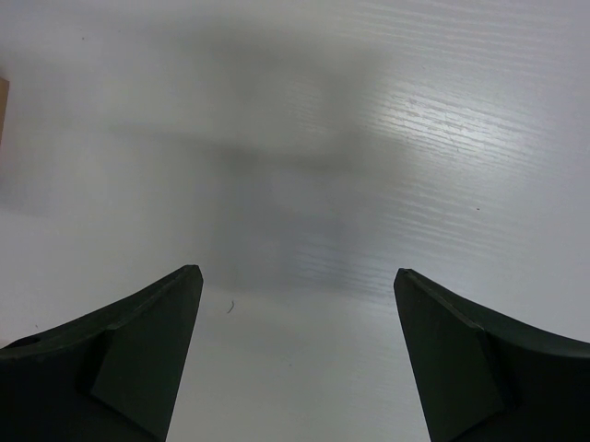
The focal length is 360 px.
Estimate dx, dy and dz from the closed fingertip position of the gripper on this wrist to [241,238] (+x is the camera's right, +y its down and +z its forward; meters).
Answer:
(-0.034, -0.014, 0.071)

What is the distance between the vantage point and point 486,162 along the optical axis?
189 millimetres

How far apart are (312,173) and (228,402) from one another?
0.178m

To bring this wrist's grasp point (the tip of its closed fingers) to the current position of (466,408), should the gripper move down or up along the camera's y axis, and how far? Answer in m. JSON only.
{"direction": "down", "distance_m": 0.022}

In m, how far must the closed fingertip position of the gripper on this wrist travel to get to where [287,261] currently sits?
0.072

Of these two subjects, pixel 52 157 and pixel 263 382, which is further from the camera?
pixel 263 382

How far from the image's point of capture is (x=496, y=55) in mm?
173

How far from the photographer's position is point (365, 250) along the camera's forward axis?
0.212m

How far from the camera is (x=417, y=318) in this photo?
0.122 m

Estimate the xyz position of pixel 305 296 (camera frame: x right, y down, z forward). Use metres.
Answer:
(0.002, 0.044, 0.226)

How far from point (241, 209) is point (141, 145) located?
69 mm

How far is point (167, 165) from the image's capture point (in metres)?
0.211

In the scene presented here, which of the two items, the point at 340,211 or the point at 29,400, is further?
the point at 340,211

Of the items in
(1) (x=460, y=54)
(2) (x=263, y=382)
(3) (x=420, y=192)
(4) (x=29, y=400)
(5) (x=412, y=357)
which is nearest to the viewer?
(4) (x=29, y=400)

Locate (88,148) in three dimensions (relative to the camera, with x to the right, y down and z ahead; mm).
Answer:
(-128, -46, 215)

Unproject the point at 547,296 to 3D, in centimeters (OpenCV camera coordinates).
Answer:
(14.1, 4.1, 20.6)

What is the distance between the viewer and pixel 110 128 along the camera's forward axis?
0.209m

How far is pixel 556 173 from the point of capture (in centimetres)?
18.6

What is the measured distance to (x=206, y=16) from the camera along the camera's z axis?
18.4 cm

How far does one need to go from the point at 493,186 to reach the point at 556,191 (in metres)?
0.032

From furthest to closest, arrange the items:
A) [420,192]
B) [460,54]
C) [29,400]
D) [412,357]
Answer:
[420,192], [460,54], [412,357], [29,400]

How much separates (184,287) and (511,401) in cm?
10.4

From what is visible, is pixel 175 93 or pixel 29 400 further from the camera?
pixel 175 93

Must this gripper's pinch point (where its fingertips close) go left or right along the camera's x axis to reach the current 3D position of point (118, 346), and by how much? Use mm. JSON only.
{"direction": "left", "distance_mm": 40}

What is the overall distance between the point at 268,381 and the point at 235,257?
94 mm

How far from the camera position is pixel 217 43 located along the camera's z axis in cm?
18.8

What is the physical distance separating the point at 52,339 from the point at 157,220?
0.155 meters
